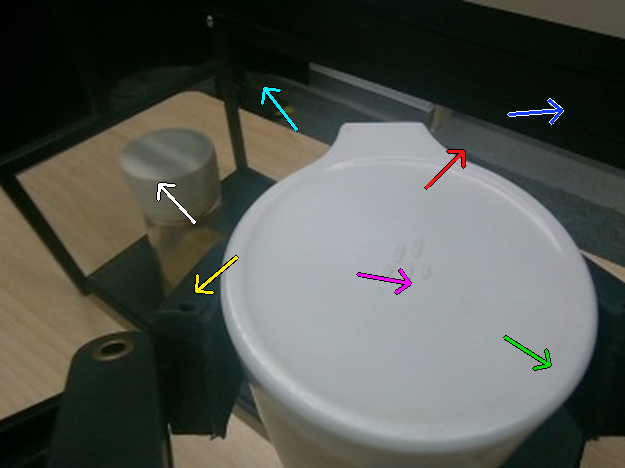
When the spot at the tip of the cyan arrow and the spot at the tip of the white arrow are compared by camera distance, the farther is the spot at the tip of the cyan arrow.
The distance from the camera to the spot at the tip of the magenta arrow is 0.07 m.
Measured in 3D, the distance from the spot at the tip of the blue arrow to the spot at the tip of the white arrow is 0.24 m.
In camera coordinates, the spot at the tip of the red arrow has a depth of 1.67 m.
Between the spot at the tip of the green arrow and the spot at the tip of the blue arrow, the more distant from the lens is the spot at the tip of the blue arrow.
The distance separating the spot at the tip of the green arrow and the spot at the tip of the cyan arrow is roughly 2.10 m.
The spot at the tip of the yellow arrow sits 0.08 m from the camera.
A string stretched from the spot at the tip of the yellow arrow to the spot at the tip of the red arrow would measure 1.75 m.
